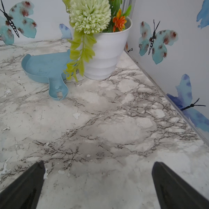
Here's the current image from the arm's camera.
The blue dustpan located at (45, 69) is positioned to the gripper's left.
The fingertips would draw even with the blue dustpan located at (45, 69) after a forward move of 24.7 cm.
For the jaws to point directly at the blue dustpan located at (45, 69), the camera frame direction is up.
